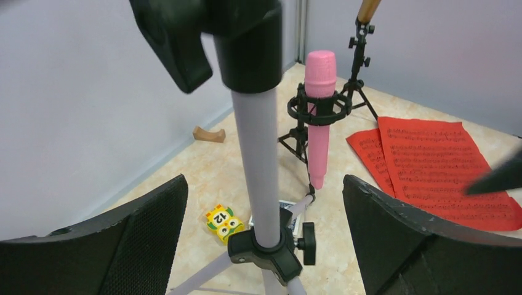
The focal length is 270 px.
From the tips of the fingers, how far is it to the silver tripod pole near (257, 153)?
approx. 27 mm
